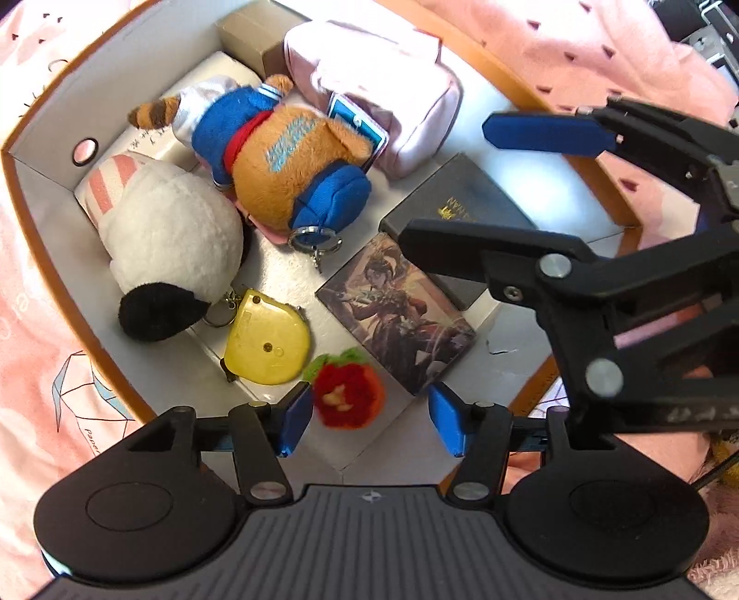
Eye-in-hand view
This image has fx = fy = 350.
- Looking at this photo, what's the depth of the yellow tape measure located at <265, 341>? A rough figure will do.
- The yellow tape measure located at <265, 341> sits about 20 centimetres away.
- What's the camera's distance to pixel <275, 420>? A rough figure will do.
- Pixel <275, 420> sits about 10 centimetres away.
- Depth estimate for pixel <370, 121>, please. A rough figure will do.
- I'd estimate 16 centimetres.
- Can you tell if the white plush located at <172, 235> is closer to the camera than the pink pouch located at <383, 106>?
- yes
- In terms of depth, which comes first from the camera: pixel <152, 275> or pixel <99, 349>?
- Pixel <99, 349>, I think.
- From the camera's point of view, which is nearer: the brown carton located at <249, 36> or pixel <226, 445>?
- That would be pixel <226, 445>.
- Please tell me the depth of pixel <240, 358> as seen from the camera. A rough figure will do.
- Somewhere near 20 centimetres.
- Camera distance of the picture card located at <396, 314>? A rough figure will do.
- Depth: 20 centimetres.
